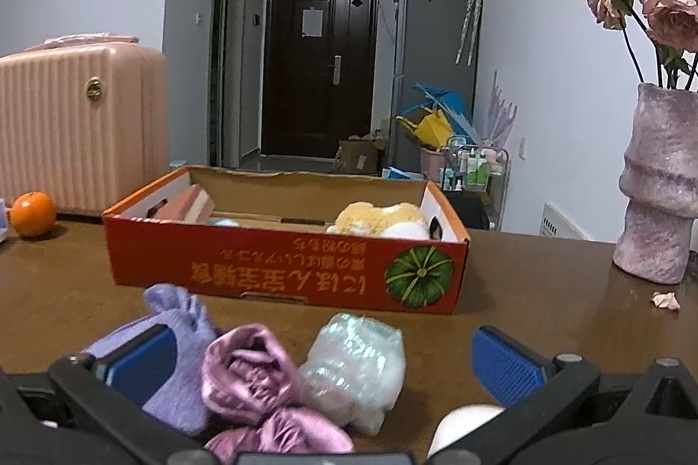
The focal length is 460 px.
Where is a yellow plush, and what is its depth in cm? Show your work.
Position in the image: (377, 218)
Edges: (336, 218), (430, 222)
Apparent size = sqrt((430 - 336)^2 + (222 - 218)^2) = 94 px
Physical size ≈ 10.2 cm
Depth = focal length * physical size / apparent size = 460 * 10.2 / 94 = 49.9 cm
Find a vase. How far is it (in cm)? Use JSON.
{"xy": [670, 185], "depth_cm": 41.4}
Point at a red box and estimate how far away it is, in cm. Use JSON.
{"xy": [288, 264], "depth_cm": 37.7}
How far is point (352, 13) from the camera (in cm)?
433.6
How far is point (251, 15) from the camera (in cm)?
405.1
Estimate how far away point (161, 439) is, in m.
0.06
